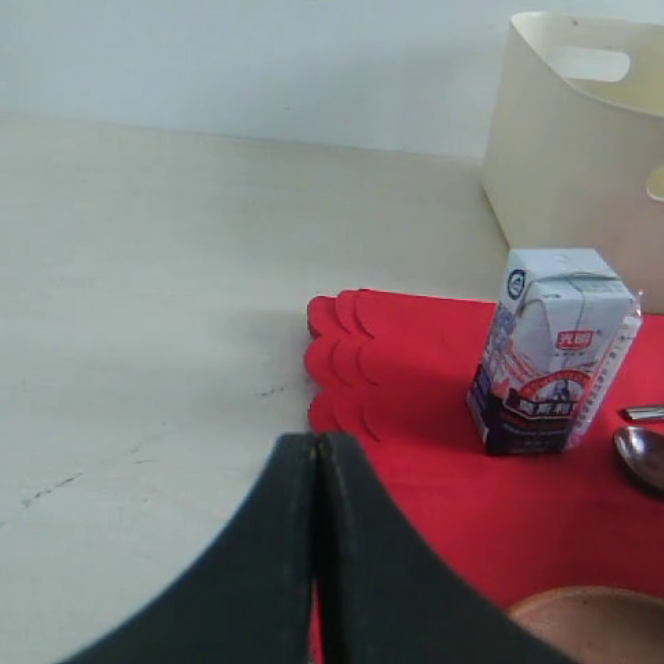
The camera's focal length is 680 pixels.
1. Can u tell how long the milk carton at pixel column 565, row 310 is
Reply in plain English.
The actual length of the milk carton at pixel column 565, row 310 is close to 10.6 centimeters.
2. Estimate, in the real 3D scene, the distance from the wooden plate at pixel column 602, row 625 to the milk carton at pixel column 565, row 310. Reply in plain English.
Between the wooden plate at pixel column 602, row 625 and the milk carton at pixel column 565, row 310, the distance is 12.7 centimeters.
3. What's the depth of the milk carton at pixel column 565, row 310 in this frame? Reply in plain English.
The milk carton at pixel column 565, row 310 is at a depth of 29.2 centimeters.
